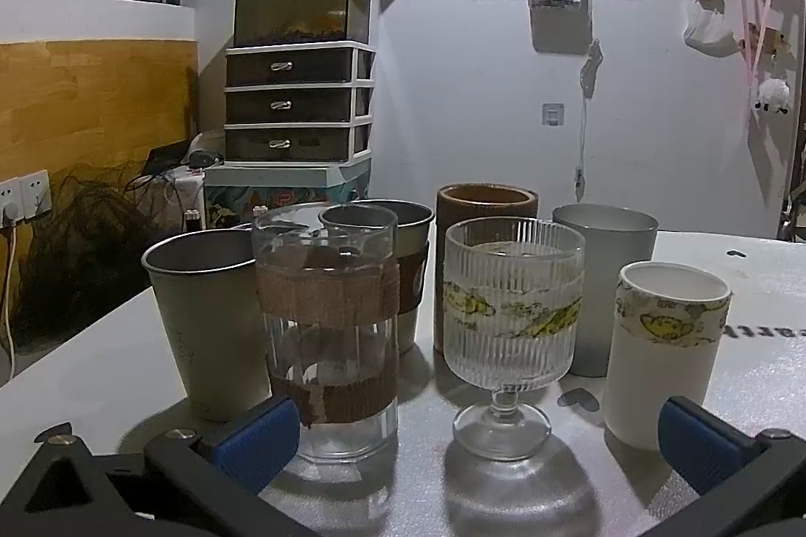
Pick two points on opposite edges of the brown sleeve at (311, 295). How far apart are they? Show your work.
True span: about 7.1 cm
Opposite edges: (259, 297), (399, 292)
Span in the image = sqrt((399 - 259)^2 + (297 - 292)^2) = 140 px
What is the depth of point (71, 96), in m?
0.89
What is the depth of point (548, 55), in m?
1.27
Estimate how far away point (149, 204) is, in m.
1.04
